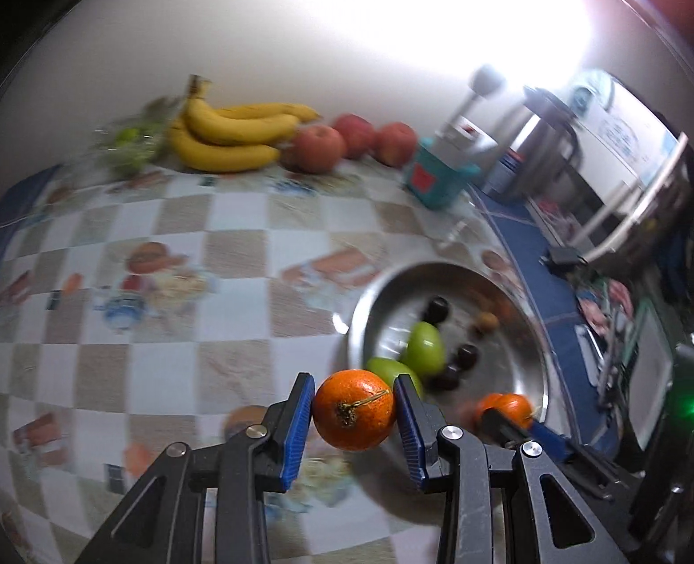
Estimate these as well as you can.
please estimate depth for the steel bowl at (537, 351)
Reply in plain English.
The depth is 25.4 cm.
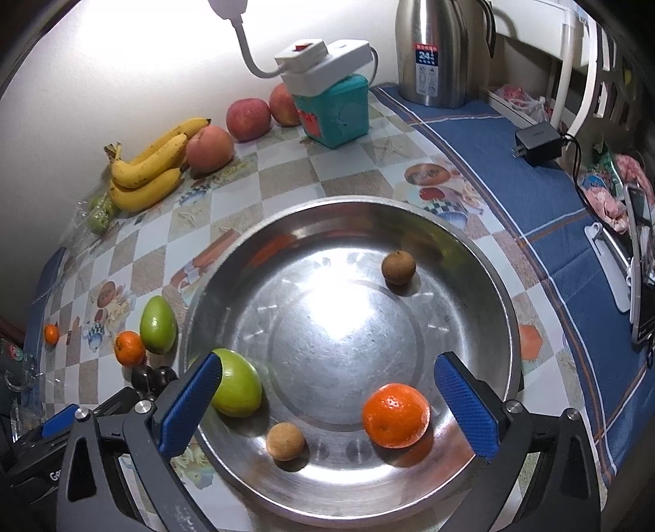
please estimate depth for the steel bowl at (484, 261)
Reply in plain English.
The depth is 14.9 cm.
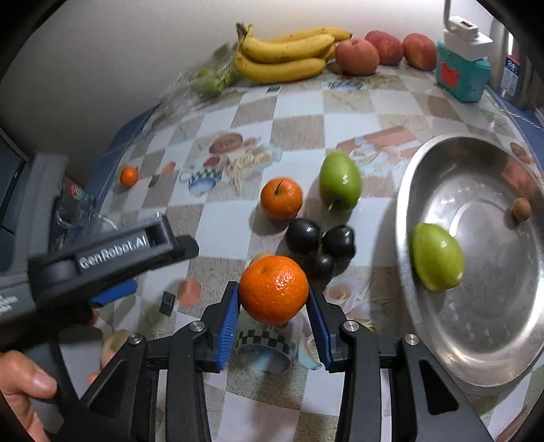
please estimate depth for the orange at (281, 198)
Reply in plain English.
The depth is 16.5 cm.
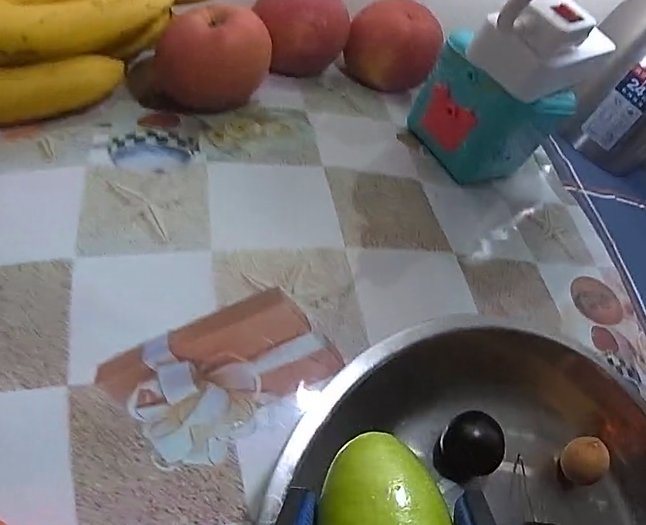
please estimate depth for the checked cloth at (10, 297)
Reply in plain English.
The depth is 18.0 cm.
